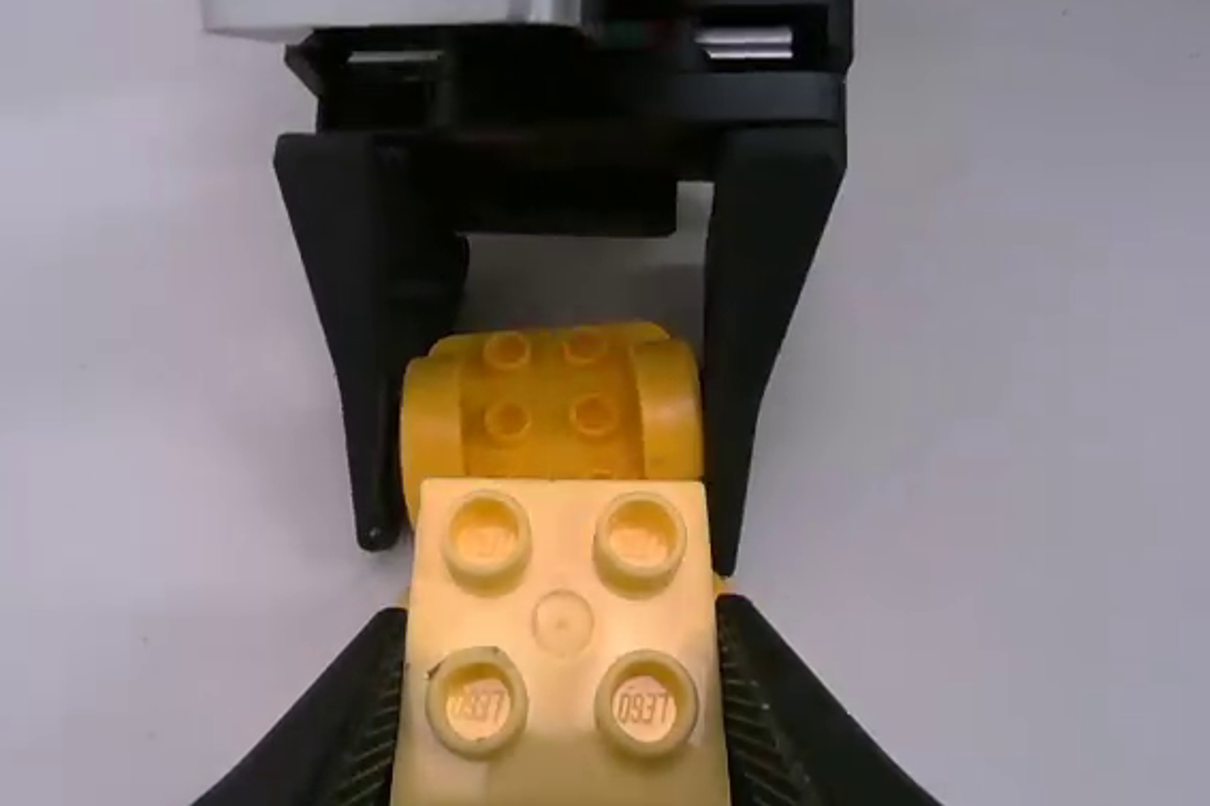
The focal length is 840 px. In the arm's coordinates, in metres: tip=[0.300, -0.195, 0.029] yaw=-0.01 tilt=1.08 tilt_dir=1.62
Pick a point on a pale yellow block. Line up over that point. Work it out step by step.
Pale yellow block: pixel (562, 747)
Where the gripper would land: (562, 649)
Offset right in the image: about 0.001 m
Offset up in the image: about -0.012 m
Image right, in the arm's axes = (cos(yaw), sin(yaw)) = (cos(-0.01), sin(-0.01)) = (1.000, -0.010)
Image up, in the arm's axes = (-sin(yaw), cos(yaw)) = (0.010, 1.000)
Move = offset right * image right + offset up * image up = 0.001 * (1.000, -0.010) + (-0.012) * (0.010, 1.000) = (0.001, -0.012) m
Target = tip + move = (0.300, -0.195) + (0.001, -0.012) = (0.301, -0.207) m
Distance to move = sqrt(0.001^2 + (-0.012)^2) = 0.012 m
Already lined up (within 0.02 m)? 0.012 < 0.02, so yes
